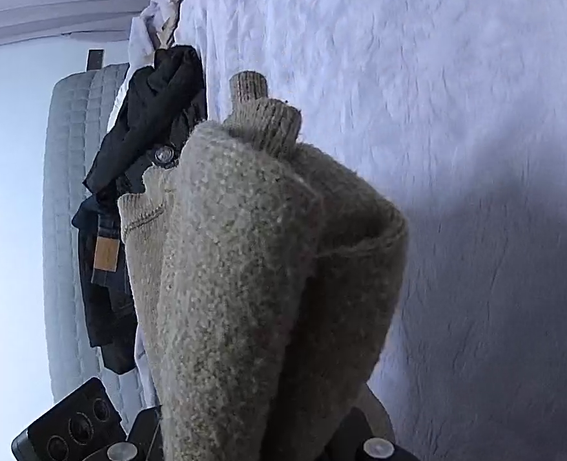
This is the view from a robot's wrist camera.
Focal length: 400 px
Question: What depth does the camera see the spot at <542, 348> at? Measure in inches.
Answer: 6.3 inches

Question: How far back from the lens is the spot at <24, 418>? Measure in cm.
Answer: 128.7 centimeters

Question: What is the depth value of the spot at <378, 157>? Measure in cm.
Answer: 29.5 centimeters

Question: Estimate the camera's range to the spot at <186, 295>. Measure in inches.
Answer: 2.7 inches

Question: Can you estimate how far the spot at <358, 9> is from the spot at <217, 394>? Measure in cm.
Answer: 31.7 centimeters

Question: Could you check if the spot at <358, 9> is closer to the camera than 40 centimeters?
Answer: yes

